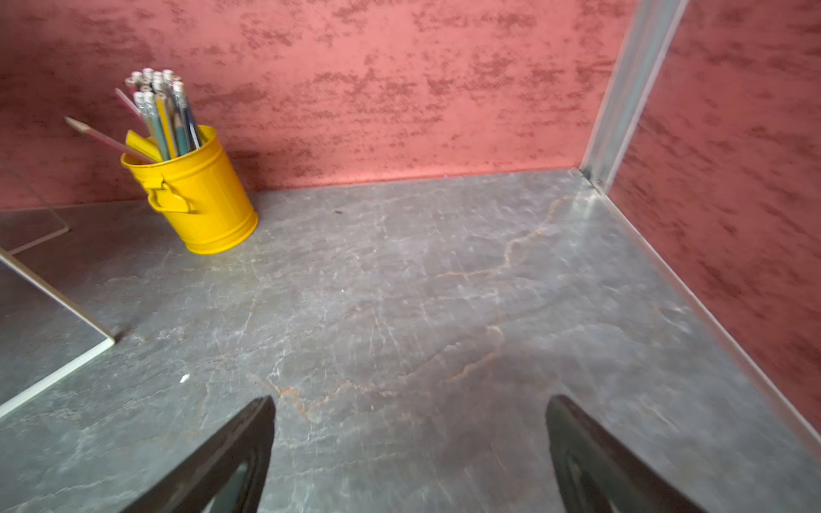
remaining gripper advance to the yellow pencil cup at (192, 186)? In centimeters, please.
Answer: approx. 24.0 centimeters
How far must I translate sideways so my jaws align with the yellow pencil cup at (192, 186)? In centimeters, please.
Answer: 23.0 centimeters to the left
